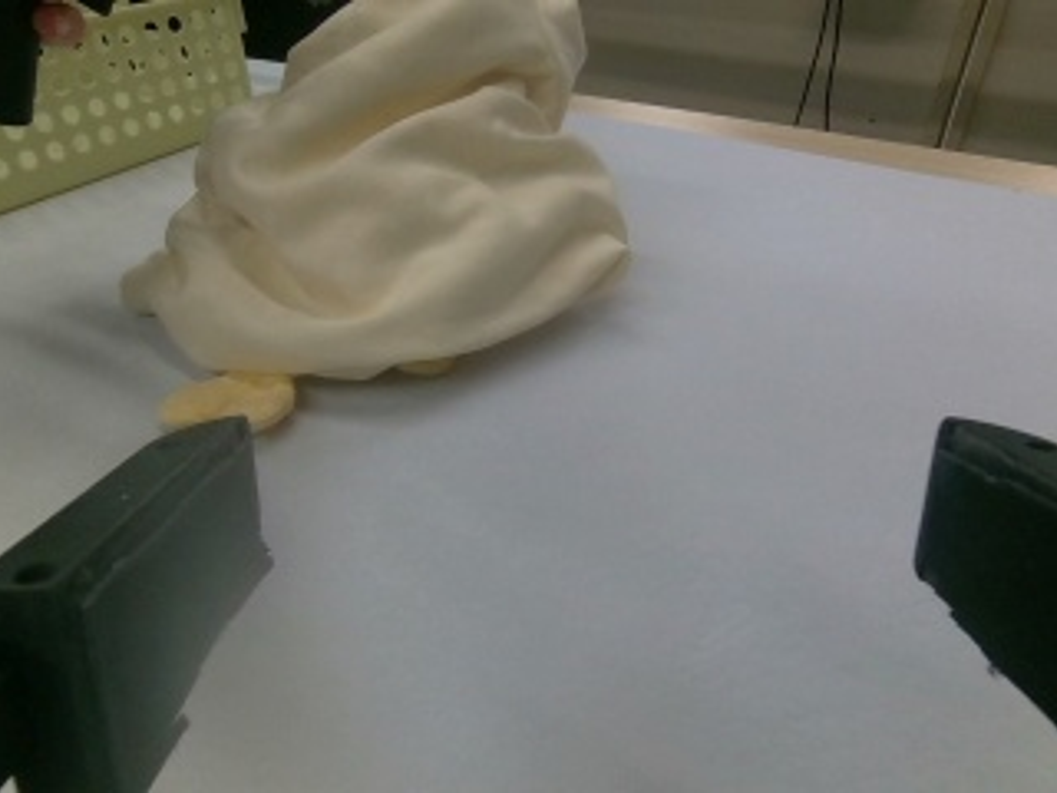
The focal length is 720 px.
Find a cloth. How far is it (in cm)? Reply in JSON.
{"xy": [398, 226], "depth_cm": 23.1}
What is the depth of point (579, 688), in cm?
15.6
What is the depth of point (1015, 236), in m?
0.306
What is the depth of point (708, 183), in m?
0.364
